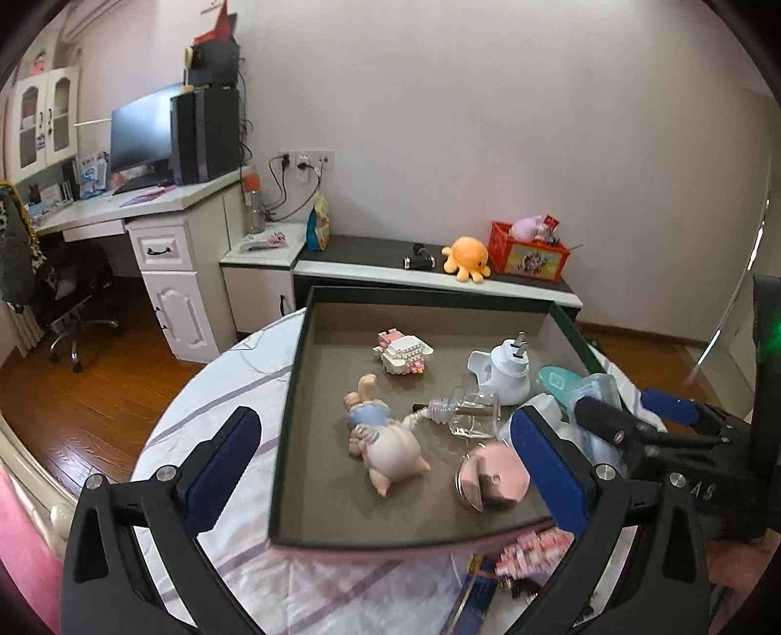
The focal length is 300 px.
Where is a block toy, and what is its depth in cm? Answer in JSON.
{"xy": [403, 354], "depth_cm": 26.9}
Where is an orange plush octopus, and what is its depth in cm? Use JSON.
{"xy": [466, 257], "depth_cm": 107.3}
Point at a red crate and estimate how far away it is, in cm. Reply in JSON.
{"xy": [530, 252], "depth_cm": 112.4}
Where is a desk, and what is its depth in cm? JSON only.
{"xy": [161, 215], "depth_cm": 73.5}
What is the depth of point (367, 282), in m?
1.06
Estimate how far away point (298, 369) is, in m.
0.22
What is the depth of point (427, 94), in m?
0.95
